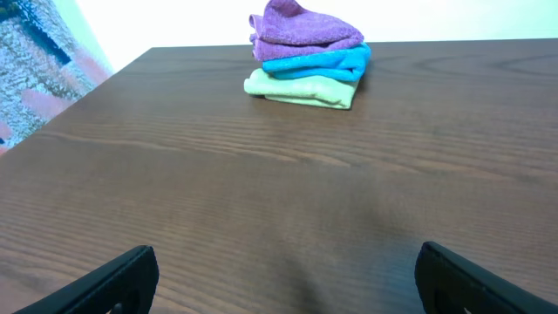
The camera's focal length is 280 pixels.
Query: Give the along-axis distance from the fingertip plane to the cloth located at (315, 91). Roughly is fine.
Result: Around 31 centimetres forward.
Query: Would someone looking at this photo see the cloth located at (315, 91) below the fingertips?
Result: No.
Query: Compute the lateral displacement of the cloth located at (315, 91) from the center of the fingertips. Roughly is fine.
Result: 5 centimetres to the right, roughly.
